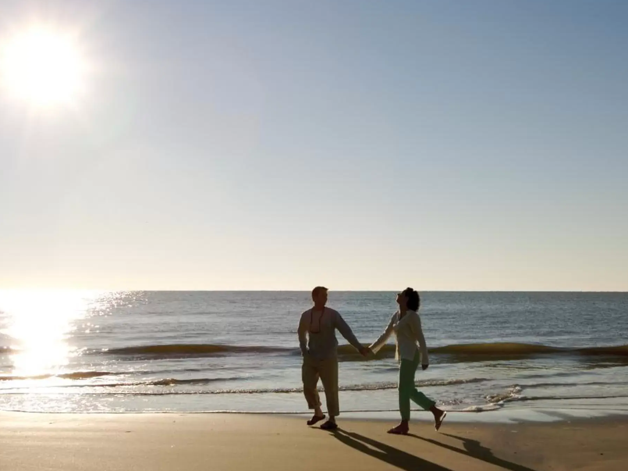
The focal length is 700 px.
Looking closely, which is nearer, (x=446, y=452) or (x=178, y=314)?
(x=446, y=452)

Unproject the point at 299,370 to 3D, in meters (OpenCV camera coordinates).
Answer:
(-0.44, 4.07, 20.98)

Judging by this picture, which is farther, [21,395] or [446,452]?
[21,395]

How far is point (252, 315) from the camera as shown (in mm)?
70542

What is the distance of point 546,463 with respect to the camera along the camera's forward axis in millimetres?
7185

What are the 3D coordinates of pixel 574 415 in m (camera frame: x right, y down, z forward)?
(4.17, 2.88, 10.99)

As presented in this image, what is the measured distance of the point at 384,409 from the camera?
39.6 ft

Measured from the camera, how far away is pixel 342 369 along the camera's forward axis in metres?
20.2

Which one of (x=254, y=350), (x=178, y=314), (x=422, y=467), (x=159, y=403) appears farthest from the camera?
(x=178, y=314)

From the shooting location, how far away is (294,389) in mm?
15459

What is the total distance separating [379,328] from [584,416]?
40898 millimetres

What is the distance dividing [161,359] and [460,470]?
1992 centimetres

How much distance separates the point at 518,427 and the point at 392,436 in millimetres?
2050

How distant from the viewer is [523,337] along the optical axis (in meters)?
40.0

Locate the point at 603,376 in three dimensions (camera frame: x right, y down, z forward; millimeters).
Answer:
(7698, 3769, 18322)

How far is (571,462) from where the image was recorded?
7254 mm

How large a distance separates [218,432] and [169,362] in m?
15.8

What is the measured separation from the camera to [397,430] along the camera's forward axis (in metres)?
9.03

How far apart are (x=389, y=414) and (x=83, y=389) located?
8.19 m

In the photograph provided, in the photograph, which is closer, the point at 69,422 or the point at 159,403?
the point at 69,422

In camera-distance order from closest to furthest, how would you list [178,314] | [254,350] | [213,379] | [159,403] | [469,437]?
[469,437], [159,403], [213,379], [254,350], [178,314]

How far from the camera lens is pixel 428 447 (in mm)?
7985

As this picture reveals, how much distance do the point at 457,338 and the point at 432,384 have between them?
79.0 ft
